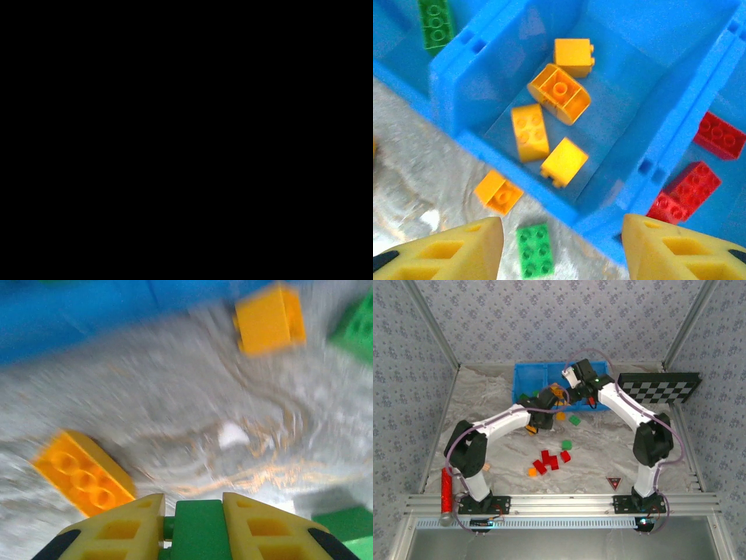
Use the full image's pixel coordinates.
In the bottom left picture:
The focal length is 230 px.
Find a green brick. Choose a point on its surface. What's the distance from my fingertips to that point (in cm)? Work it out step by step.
Where the fingertips would meet: pixel (192, 506), depth ~ 9.3 cm
Green brick: pixel (198, 534), depth ~ 7.1 cm
Ahead = object depth - fingertip depth = 7.1 - 9.3 = -2.2 cm
Right of the fingertips ~ 0.2 cm
Down from the fingertips ~ 0.1 cm
Distance = sqrt(ahead**2 + right**2 + down**2) = sqrt((-2.2)**2 + 0.2**2 + 0.1**2) = 2.2 cm
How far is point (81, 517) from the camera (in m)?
0.169
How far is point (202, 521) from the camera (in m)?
0.077
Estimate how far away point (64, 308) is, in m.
0.104
